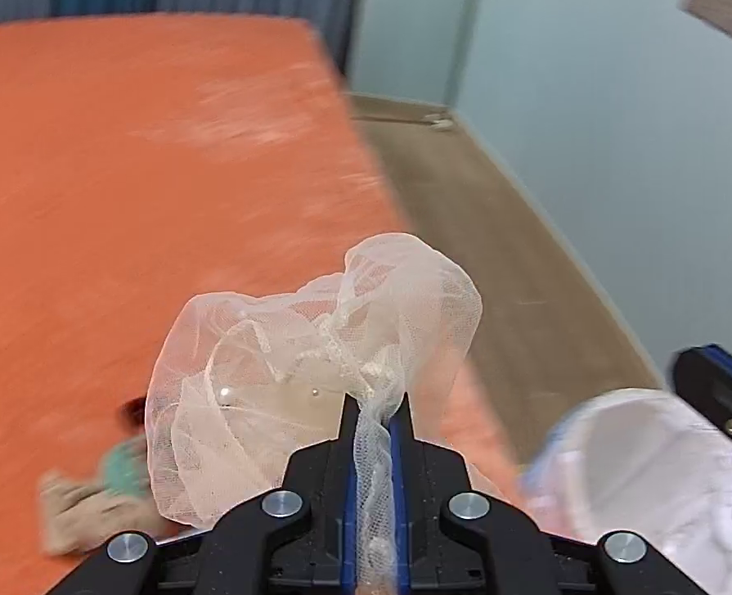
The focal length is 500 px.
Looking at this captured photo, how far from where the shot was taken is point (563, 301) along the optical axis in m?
1.410

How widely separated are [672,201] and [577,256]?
0.403 meters

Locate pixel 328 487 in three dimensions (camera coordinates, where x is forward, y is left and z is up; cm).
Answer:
(8.8, 0.7, -3.5)

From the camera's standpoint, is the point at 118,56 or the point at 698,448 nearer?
the point at 698,448

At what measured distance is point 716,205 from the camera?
3.119 feet

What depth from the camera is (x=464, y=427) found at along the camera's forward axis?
449 millimetres

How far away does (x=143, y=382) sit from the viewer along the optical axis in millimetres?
411

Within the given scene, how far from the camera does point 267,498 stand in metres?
0.082

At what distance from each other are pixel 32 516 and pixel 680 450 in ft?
2.055

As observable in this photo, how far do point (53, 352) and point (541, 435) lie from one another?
97.5 centimetres

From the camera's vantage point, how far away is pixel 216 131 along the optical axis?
2.472ft

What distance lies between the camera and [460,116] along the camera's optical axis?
2.079 m

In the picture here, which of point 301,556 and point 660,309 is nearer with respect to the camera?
point 301,556

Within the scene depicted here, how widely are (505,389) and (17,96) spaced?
1234mm

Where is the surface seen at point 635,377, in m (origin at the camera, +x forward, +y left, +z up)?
(1.194, -0.712, -0.220)

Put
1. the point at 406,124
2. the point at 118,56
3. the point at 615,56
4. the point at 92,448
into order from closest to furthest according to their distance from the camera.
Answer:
the point at 92,448 < the point at 118,56 < the point at 615,56 < the point at 406,124

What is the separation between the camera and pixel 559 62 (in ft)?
4.672

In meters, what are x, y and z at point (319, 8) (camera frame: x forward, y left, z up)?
(1.750, 0.189, 1.134)

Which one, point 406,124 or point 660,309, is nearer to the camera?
point 660,309

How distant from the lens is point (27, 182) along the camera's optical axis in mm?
578

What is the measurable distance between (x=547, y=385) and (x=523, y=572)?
1.190 metres

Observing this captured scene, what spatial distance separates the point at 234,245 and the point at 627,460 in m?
0.522

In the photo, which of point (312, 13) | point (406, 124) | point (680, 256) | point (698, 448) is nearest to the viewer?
point (698, 448)
